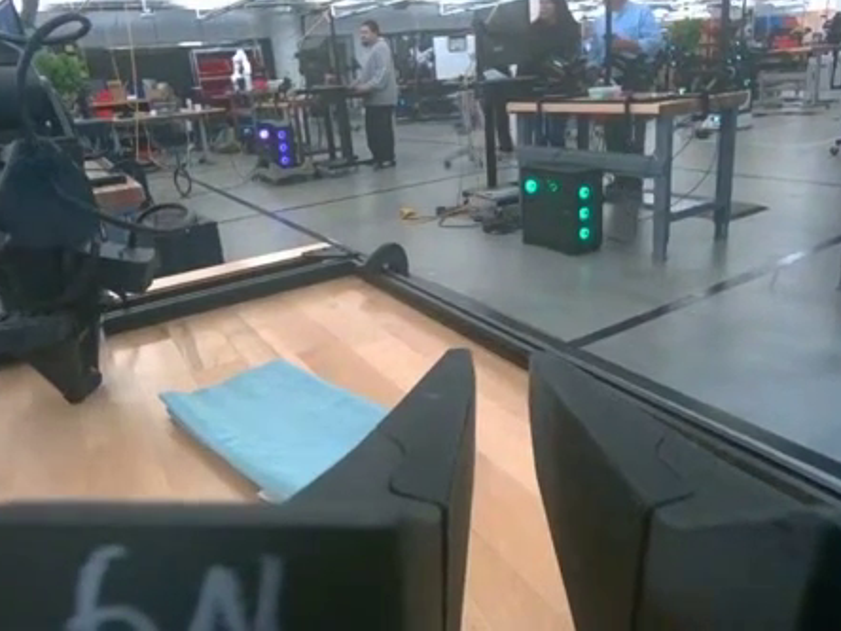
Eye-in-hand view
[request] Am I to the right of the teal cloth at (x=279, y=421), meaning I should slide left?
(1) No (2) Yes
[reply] 2
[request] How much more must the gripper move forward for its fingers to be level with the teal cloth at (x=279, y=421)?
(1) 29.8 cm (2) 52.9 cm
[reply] 1
